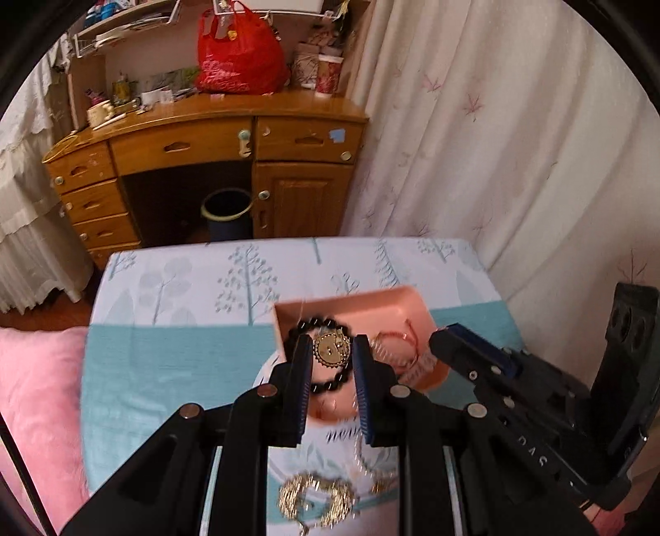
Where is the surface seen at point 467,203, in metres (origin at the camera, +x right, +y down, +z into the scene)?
(0.304, -0.164, 0.475)

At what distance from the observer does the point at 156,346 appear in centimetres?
24.3

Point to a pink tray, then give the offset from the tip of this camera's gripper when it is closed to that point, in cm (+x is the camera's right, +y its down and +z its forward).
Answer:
[388, 301], offset (7.8, -0.6, 19.0)

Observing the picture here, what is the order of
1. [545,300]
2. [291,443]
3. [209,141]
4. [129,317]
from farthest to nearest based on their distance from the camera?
[209,141] → [545,300] → [129,317] → [291,443]

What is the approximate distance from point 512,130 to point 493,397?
467 mm

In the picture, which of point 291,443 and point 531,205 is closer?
point 291,443

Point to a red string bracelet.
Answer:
[406, 338]

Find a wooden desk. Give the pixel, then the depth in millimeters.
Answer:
(206,136), 602 millimeters

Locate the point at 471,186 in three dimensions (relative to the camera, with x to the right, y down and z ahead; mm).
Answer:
(306, -199, 453)

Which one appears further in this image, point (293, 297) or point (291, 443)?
point (293, 297)

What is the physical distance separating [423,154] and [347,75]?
0.624 metres

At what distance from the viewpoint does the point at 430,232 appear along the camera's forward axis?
0.604 meters

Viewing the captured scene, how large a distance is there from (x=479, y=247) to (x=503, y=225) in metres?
0.080

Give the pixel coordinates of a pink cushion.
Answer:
(37,412)

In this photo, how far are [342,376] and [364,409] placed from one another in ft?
0.626

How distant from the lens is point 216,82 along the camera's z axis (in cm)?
59.2

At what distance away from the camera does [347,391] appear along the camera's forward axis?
10.10 inches

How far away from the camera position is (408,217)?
59.5 cm

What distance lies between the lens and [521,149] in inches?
11.94

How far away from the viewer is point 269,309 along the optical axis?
303mm

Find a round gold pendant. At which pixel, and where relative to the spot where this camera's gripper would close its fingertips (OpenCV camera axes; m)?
(332, 349), offset (0.005, 0.045, 0.147)

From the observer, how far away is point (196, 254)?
0.332m

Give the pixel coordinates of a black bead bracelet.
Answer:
(330, 386)
